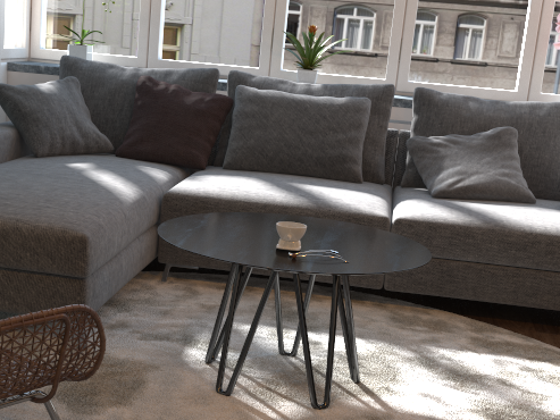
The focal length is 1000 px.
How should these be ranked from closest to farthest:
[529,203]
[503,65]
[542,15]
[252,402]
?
[252,402]
[529,203]
[542,15]
[503,65]

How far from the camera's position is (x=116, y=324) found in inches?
142

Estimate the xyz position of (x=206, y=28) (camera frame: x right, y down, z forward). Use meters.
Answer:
(-4.50, -10.90, 61.60)

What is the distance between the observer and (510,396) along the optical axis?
128 inches

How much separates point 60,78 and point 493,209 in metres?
2.26

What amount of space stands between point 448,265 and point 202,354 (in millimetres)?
1222

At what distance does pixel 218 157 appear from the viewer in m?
4.96

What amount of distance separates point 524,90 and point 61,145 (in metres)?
2.45

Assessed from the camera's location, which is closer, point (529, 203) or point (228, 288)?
point (228, 288)

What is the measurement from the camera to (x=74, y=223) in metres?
3.34

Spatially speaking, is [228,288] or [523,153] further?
[523,153]

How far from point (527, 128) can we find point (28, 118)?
7.62 ft

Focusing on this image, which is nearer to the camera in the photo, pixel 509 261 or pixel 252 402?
pixel 252 402

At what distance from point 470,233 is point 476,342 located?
467mm

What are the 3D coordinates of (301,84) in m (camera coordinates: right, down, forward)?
(0.10, -0.61, 5.04)

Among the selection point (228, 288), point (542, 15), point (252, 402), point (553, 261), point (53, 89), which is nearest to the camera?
point (252, 402)

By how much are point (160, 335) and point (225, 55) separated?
5878 cm

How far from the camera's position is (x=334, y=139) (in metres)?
4.75

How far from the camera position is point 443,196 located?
448 centimetres

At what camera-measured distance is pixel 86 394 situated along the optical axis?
9.51 feet

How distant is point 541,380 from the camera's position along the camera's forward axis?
346 centimetres

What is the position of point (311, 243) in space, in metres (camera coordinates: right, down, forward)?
(0.10, 0.10, 3.09)

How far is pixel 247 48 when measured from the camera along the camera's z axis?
6099 centimetres
